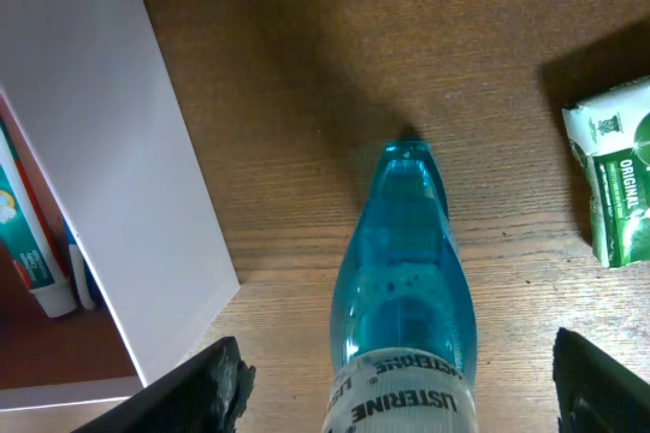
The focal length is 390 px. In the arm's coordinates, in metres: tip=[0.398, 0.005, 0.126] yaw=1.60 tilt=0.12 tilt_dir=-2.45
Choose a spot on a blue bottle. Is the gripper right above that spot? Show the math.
Blue bottle: at (402, 307)
Going straight down, the gripper lands at: (401, 199)
Offset right in the picture ~ 0.005 m
Offset up in the picture ~ 0.013 m, after correcting for the viewing angle (in raw pixels, the point is below the landing spot)
Picture right, in the arm's axes = (cos(yaw), sin(yaw)) = (cos(1.60), sin(1.60)) = (-0.029, 1.000)
Picture up, in the arm's axes = (-sin(yaw), cos(yaw)) = (-1.000, -0.029)
Move = offset right * picture right + offset up * picture up = 0.005 * (-0.029, 1.000) + 0.013 * (-1.000, -0.029) = (-0.013, 0.005) m
New position = tip + move = (0.398, 0.005) + (-0.013, 0.005) = (0.385, 0.010) m
Length of the move = sqrt((-0.013)**2 + 0.005**2) = 0.014 m
Lined up (within 0.02 m)? 0.014 < 0.02, so yes
